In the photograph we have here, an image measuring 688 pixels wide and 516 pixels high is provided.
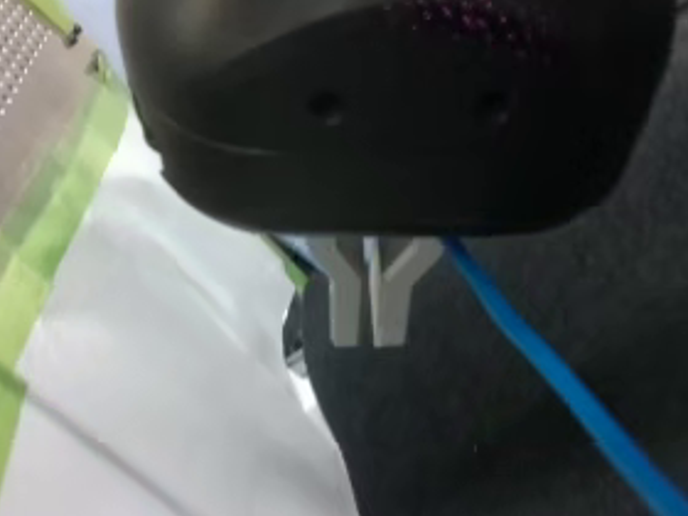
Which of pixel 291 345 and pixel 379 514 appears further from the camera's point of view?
pixel 291 345

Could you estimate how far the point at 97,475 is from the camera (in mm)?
359

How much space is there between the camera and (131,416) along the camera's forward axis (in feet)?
1.367

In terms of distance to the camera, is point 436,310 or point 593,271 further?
point 436,310

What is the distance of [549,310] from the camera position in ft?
2.153

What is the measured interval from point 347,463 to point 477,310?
0.183 m

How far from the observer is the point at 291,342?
2.497 ft

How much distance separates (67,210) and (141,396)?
137 millimetres

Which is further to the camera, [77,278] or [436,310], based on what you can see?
[436,310]

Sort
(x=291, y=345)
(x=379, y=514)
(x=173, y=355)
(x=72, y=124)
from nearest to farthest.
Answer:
(x=173, y=355) → (x=72, y=124) → (x=379, y=514) → (x=291, y=345)

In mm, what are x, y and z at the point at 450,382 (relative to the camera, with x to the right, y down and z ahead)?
(95, 111, 667)

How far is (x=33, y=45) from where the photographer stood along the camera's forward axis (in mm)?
594

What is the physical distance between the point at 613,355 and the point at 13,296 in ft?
1.511

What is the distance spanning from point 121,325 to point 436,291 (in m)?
0.340

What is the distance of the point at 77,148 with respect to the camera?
21.76 inches

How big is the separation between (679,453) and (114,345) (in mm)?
408

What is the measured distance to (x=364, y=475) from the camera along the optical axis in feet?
2.164

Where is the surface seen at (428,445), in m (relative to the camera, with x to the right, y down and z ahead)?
(0.074, 0.164, 0.648)

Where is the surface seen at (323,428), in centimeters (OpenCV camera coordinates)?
(-1.9, 15.9, 69.0)

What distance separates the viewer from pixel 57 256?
1.453 ft

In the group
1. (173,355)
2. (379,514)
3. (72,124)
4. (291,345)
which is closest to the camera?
(173,355)

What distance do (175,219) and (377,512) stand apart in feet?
0.998

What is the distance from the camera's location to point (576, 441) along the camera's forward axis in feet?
1.941
